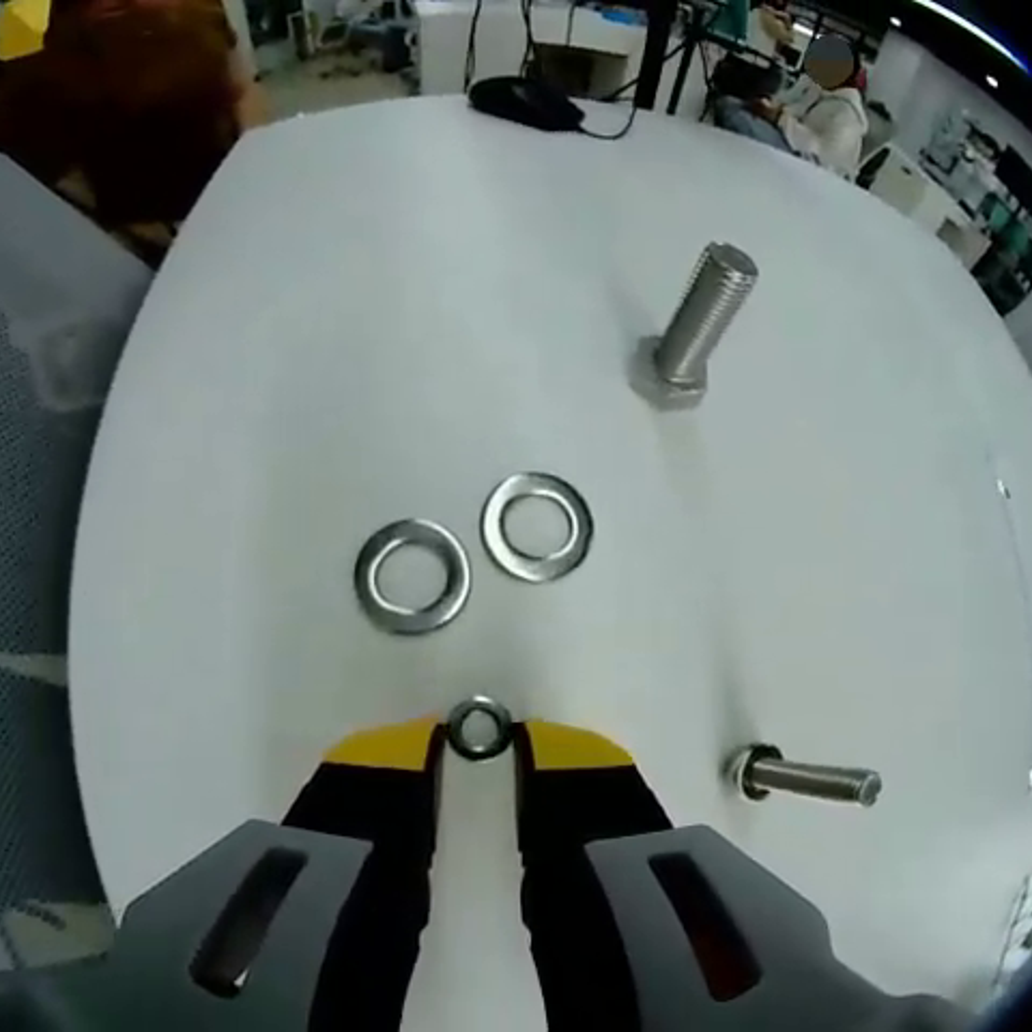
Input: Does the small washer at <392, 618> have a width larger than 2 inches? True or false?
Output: false
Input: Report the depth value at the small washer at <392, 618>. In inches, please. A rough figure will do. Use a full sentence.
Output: The image puts the small washer at <392, 618> at a depth of 5 inches.
